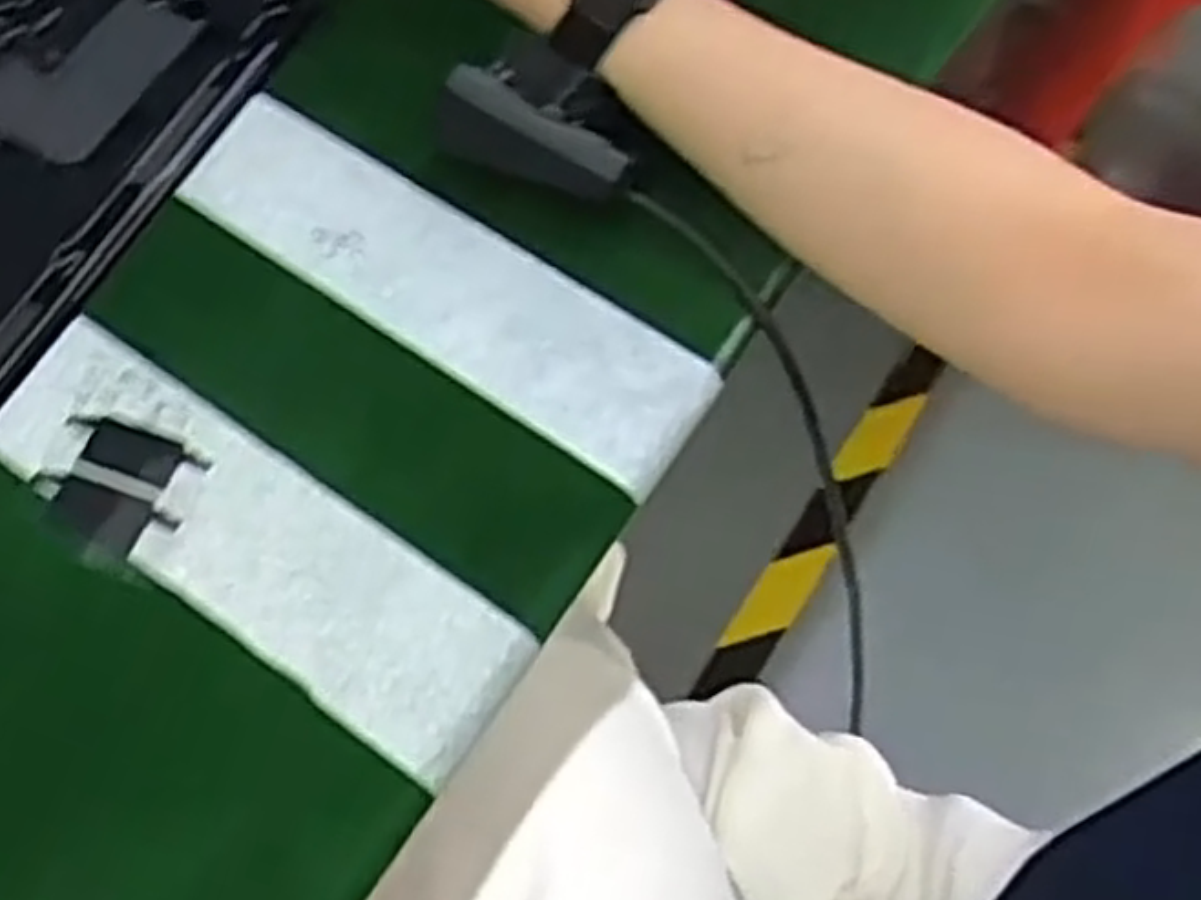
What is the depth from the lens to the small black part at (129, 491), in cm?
41.6
